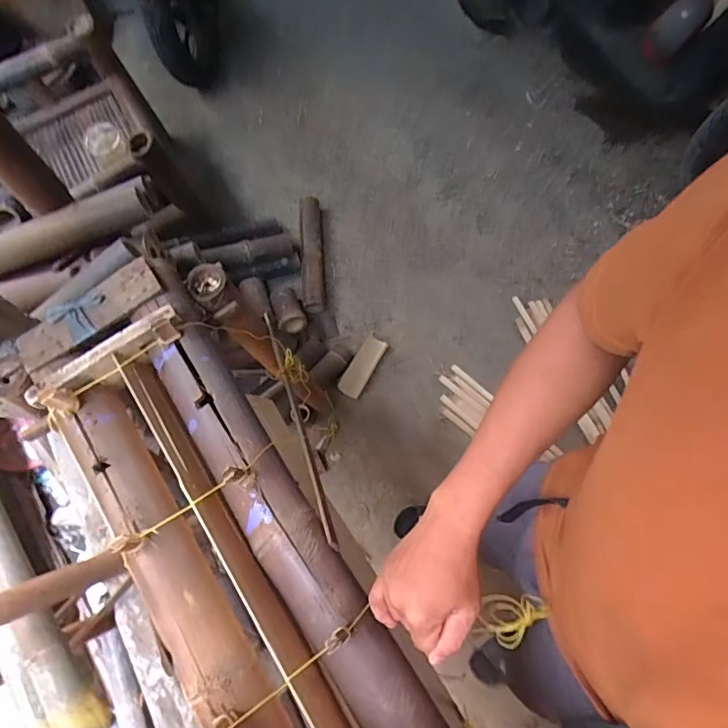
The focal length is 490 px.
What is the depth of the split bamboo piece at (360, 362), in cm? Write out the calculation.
Edges: (378, 338), (345, 395)
Physical size ≈ 20.9 cm
Size in pixels = √((378 − 345)² + (395 − 338)²) = 66 px
Depth = focal length × physical size ÷ size in pixels = 490 × 20.9 ÷ 66 = 155.2 cm
